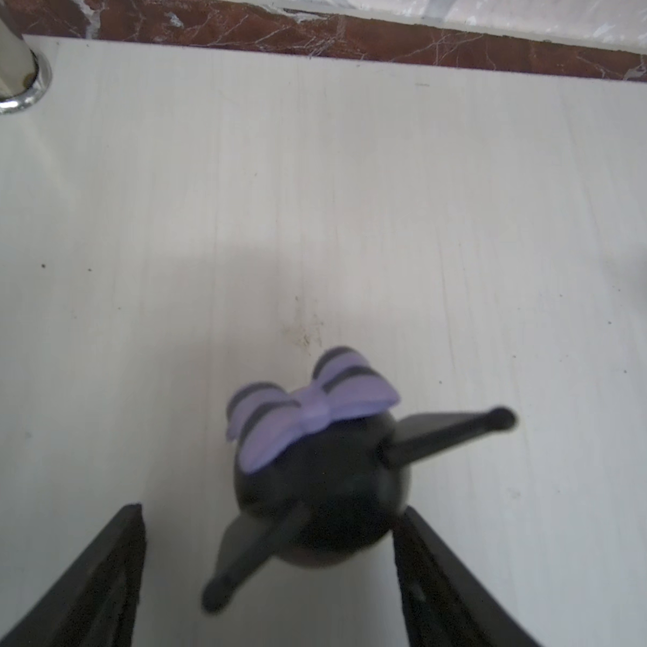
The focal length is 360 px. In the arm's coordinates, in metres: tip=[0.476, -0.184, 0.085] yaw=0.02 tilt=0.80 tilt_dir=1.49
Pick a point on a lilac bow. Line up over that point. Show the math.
Lilac bow: at (313, 409)
Where the gripper would land: (272, 526)
Gap right in the image ≈ 0.002 m
Gap up in the image ≈ 0.023 m
Image right, in the arm's axes = (cos(yaw), sin(yaw)) = (cos(0.02), sin(0.02)) = (1.000, 0.020)
Image up, in the arm's axes = (-sin(yaw), cos(yaw)) = (-0.020, 1.000)
Move = gap right · image right + gap up · image up = 0.002 · (1.000, 0.020) + 0.023 · (-0.020, 1.000) = (0.002, 0.023) m
Target = tip + move = (0.476, -0.184) + (0.002, 0.023) = (0.478, -0.161) m
Distance to move = √(0.002² + 0.023²) = 0.023 m
Lined up before moving (within 0.02 m)? 0.023 ≥ 0.02, so no
